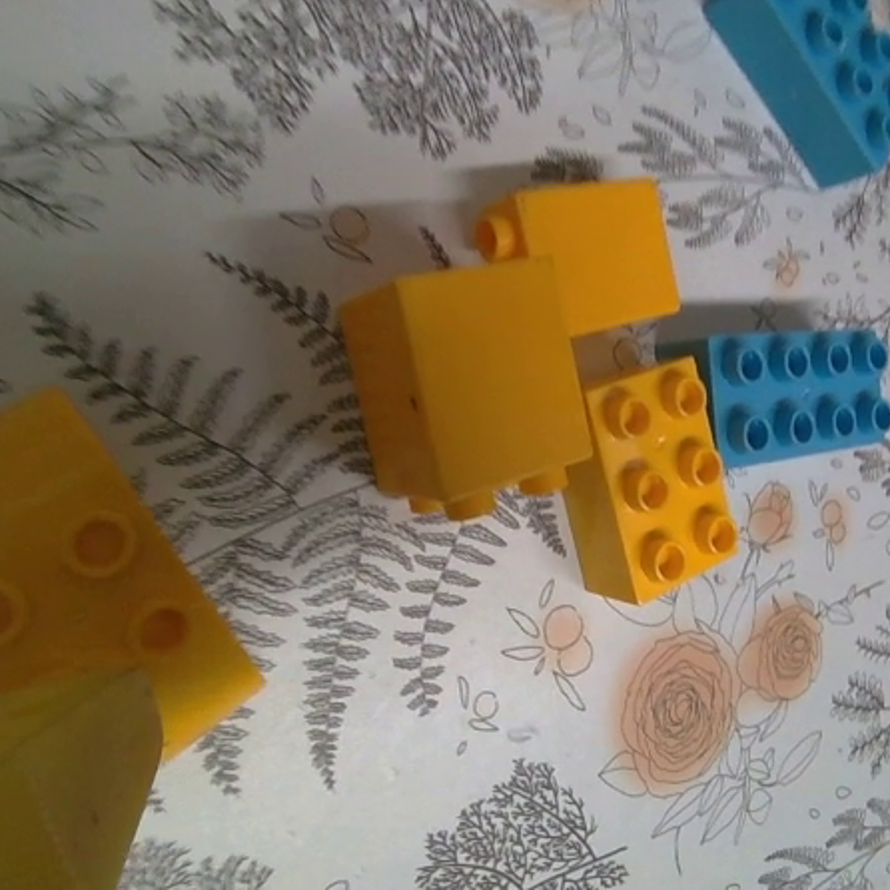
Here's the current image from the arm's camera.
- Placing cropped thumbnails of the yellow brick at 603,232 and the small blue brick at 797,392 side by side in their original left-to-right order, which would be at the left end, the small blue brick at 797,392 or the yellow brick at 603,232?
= the yellow brick
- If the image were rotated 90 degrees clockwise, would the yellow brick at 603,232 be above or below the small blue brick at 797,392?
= above
